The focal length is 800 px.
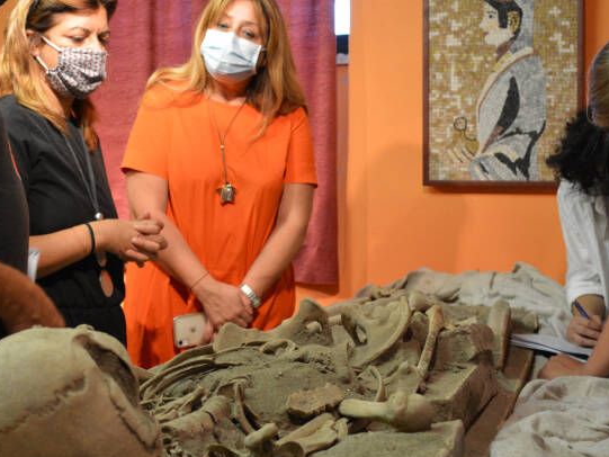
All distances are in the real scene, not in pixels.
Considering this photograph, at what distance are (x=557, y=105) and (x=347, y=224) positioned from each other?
1.15 metres

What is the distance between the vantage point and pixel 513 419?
1.67 meters

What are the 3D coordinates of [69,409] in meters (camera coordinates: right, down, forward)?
(-0.26, 0.20, 0.89)

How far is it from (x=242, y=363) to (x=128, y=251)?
80 cm

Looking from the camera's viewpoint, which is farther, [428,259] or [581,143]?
[428,259]

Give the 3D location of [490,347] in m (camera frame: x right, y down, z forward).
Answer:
(0.44, 0.28, 1.93)

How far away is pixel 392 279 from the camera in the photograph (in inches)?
152

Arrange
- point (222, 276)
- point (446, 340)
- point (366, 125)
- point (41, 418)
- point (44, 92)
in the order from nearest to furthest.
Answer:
point (41, 418)
point (446, 340)
point (44, 92)
point (222, 276)
point (366, 125)

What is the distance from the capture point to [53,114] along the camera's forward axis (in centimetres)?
224

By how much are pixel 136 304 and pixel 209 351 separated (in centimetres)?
119

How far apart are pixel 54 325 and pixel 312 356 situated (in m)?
0.50

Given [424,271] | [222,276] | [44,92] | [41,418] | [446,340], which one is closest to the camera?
[41,418]

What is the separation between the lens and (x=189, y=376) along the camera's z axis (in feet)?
4.93

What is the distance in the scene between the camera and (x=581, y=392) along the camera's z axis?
69.5 inches

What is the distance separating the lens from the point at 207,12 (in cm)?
278

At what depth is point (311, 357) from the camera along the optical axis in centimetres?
156

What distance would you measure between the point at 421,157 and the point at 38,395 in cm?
308

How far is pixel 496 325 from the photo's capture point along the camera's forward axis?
2.24 metres

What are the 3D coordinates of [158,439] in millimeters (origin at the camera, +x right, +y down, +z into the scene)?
(-188, 270, 1032)

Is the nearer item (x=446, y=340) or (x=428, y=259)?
(x=446, y=340)

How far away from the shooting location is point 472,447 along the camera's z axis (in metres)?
1.51

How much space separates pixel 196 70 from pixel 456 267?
163 centimetres

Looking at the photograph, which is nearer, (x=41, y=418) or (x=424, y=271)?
(x=41, y=418)
